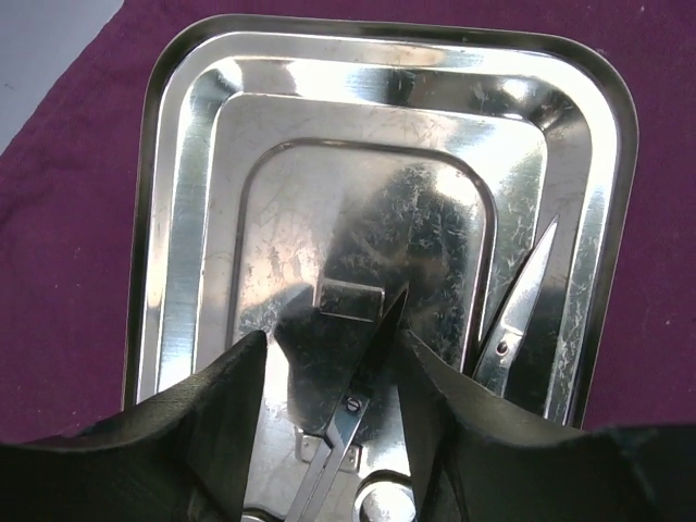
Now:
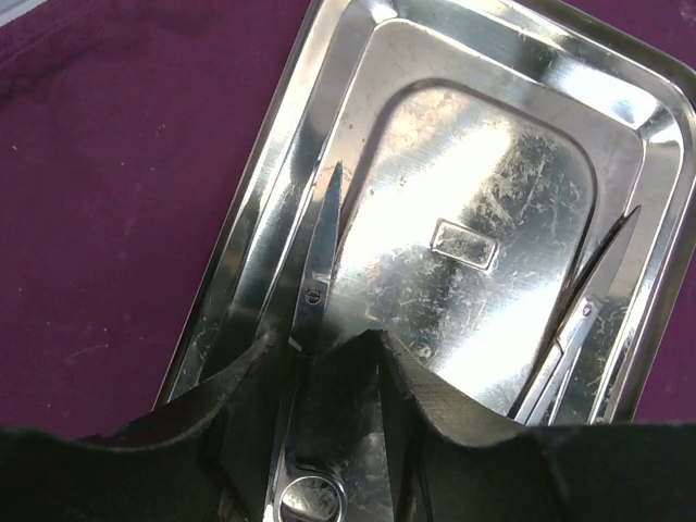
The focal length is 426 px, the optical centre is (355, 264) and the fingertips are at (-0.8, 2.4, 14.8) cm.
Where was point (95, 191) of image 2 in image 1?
[45, 311]
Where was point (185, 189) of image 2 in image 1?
[104, 297]
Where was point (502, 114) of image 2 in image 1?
[361, 156]
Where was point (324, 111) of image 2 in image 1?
[193, 204]
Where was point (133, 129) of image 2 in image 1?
[59, 257]
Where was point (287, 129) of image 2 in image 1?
[167, 229]
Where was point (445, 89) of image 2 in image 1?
[297, 149]
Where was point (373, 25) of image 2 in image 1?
[216, 108]
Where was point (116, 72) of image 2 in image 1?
[38, 215]
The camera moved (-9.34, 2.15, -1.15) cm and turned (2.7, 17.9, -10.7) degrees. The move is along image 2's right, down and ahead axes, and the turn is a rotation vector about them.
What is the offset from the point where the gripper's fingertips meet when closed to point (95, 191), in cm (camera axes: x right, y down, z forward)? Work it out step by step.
Match in image 1: (45, 311)
Lens distortion: small
Without the rotation = (45, 311) rotated by (-2.7, -17.9, 10.7) degrees = (-239, 257)
Disparity in x = -239 - 95 = -334 px
Pixels from centre = -239 - 355 = -594 px
Depth = (focal length · move right - pixels from centre · move ahead) / disparity = (426 · (-9.34) - (-594) · (-1.15)) / (-334) = (-3978.84 - 683.1) / (-334) = -4661.94 / (-334) = 14.0 cm
Right of the camera ≈ -8.7 cm
Down from the camera ≈ -2.4 cm
From the fingertips = (right, down, depth) - fingertips = (-8.7, -2.4, 14.0) - (-0.8, 2.4, 14.8) = (-7.9, -4.8, -0.8) cm
Between the fingers? no
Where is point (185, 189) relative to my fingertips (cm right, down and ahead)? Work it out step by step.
Match in image 1: (104, 297)
Lens distortion: small
Without the rotation = (104, 297) rotated by (-2.7, -17.9, 10.7) degrees = (-130, 254)
Disparity in x = -130 - 185 = -315 px
Pixels from centre = -130 - 355 = -485 px
Depth = (focal length · move right - pixels from centre · move ahead) / disparity = (426 · (-9.34) - (-485) · (-1.15)) / (-315) = (-3978.84 - 557.75) / (-315) = -4536.59 / (-315) = 14.4 cm
Right of the camera = (x - centre x) · depth / focal length = (185 - 355) · 14.4 / 426 = -5.7 cm
Down from the camera = (y - centre y) · depth / focal length = (189 - 264) · 14.4 / 426 = -2.5 cm
From the fingertips = (right, down, depth) - fingertips = (-5.7, -2.5, 14.4) - (-0.8, 2.4, 14.8) = (-4.9, -4.9, -0.4) cm
Between the fingers? no
